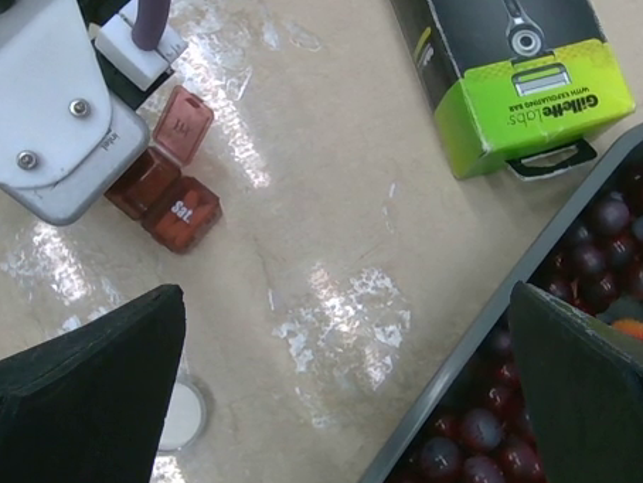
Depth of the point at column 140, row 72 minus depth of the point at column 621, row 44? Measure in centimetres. -21.4
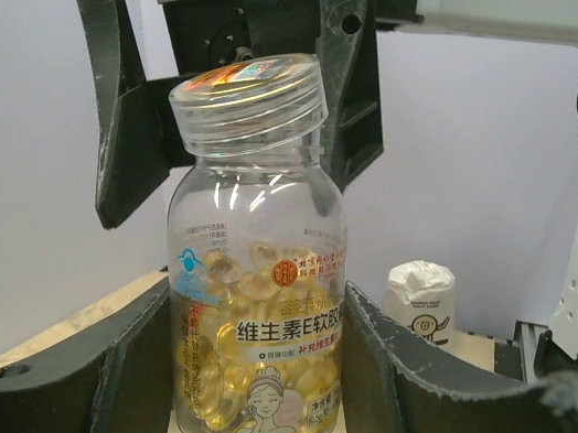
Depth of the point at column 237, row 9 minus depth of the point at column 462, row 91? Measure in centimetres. -43.5
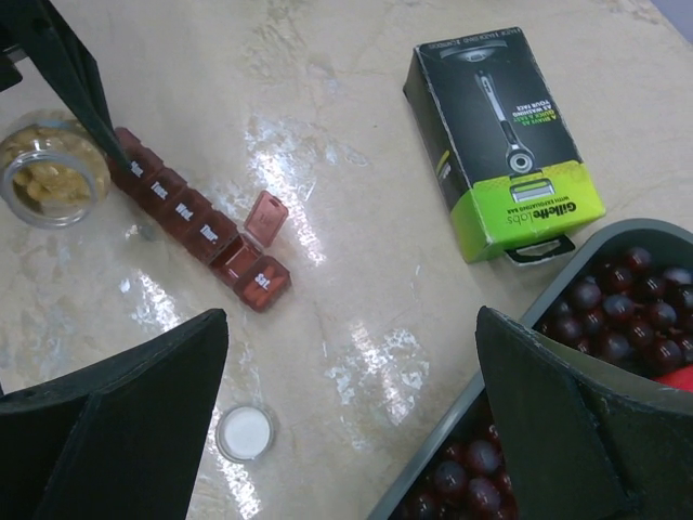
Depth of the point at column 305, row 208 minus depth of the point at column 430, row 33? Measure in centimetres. -5.9
